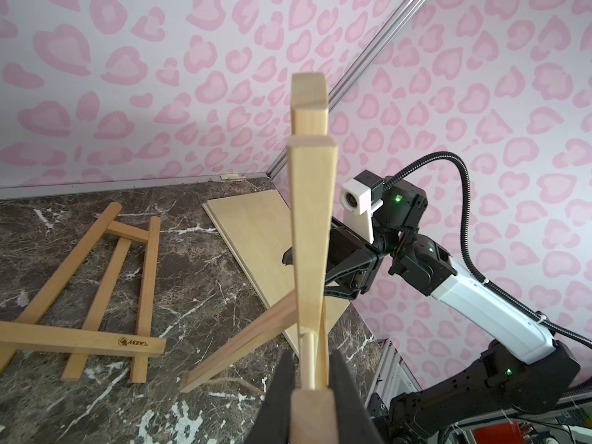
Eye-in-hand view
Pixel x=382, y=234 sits 14.5 inches from the camera.
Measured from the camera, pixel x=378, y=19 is 25.4 inches away.
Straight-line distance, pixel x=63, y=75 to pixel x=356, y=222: 17.5 inches.
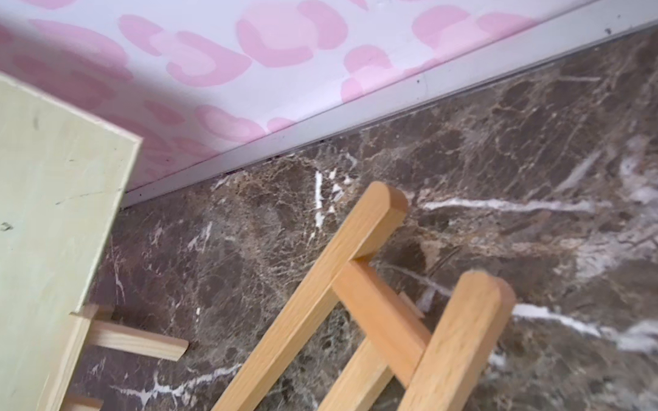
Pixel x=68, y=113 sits 11.3 inches from the camera.
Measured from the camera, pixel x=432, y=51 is 9.8 inches away.
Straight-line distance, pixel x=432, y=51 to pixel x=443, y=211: 3.8 inches.
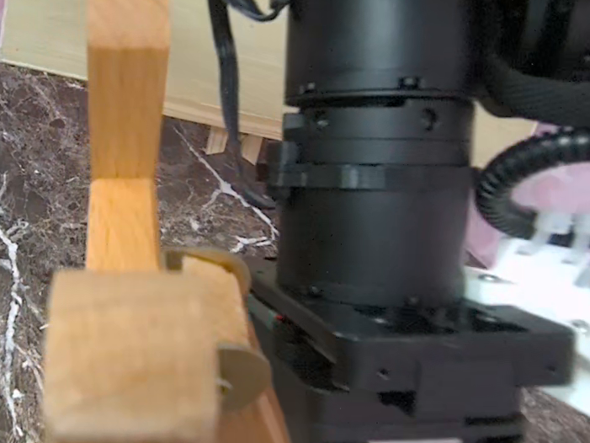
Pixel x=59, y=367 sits 1.9 inches from the camera.
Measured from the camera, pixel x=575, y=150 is 7.3 inches away.
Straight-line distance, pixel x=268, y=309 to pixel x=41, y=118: 16.4 inches.
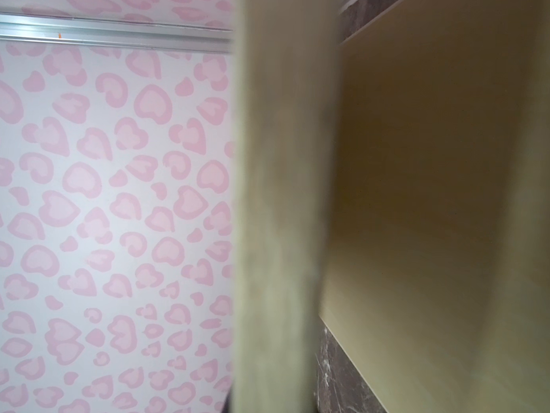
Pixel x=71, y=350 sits 24.1 inches from the camera.
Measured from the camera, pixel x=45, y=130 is 19.4 inches away.
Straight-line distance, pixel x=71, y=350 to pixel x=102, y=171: 16.5 inches.
